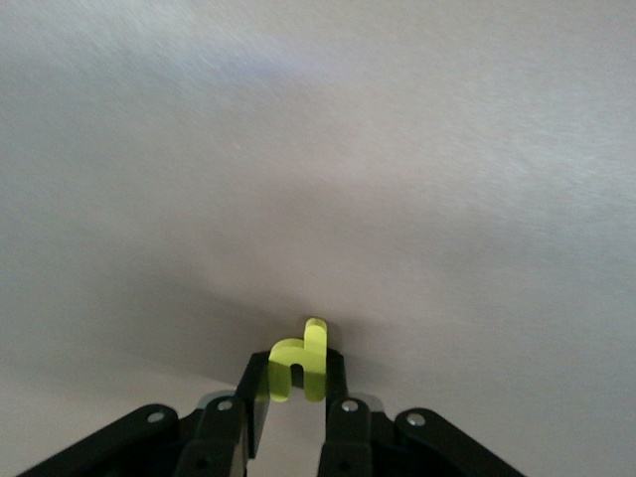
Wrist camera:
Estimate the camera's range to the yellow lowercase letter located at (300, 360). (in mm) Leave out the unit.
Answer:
145
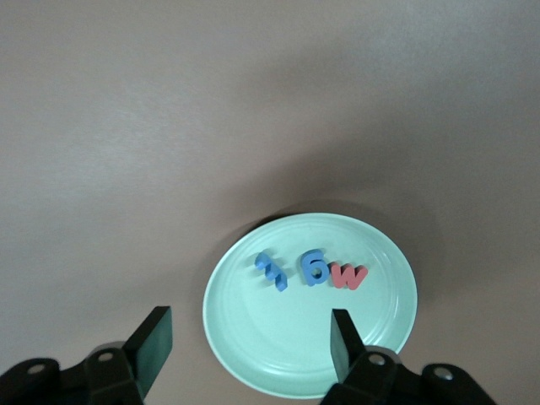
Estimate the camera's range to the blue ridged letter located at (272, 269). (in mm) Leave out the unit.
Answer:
296
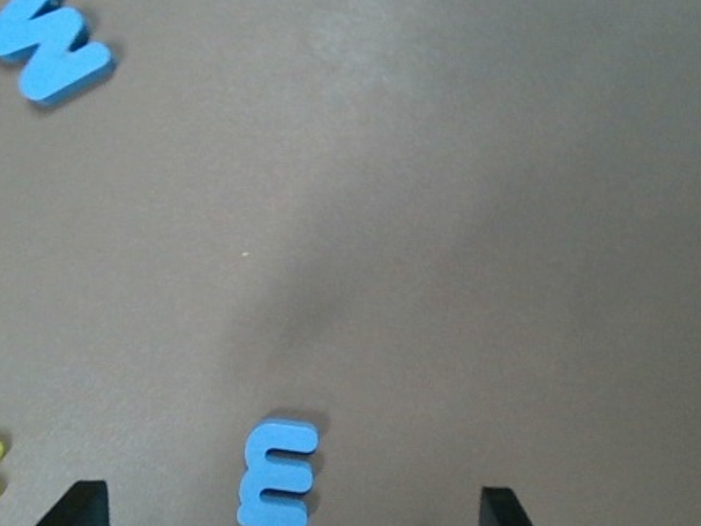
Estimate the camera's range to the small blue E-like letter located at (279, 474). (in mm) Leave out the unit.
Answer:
209
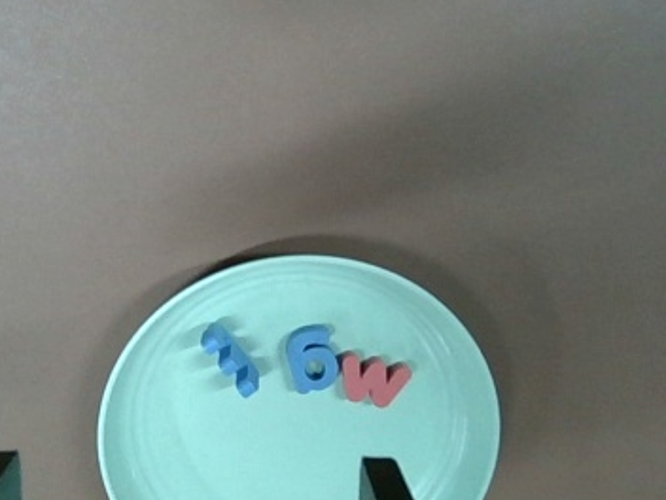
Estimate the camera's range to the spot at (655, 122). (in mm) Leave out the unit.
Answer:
375
